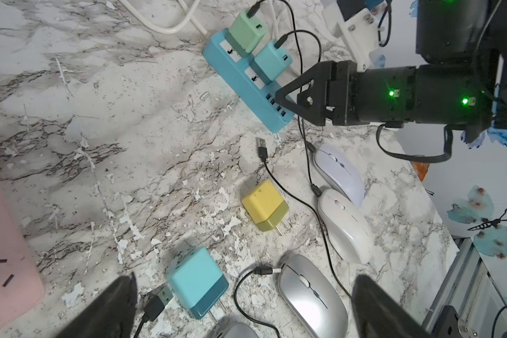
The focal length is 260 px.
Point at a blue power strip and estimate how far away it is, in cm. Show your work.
Location: (234, 66)
Opposite edges: (211, 37), (288, 122)
Span in the image = sqrt((288 - 211)^2 + (122 - 37)^2) = 115 px
Actual span ≈ 15.6 cm
Distance from the camera = focal length * actual span / span in the image = 260 * 15.6 / 115 = 35.3 cm
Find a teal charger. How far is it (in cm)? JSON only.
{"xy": [196, 279], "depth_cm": 23.4}
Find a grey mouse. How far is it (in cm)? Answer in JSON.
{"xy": [308, 292], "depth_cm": 29.3}
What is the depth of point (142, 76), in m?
0.313
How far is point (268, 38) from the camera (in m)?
0.474
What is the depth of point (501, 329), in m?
0.496
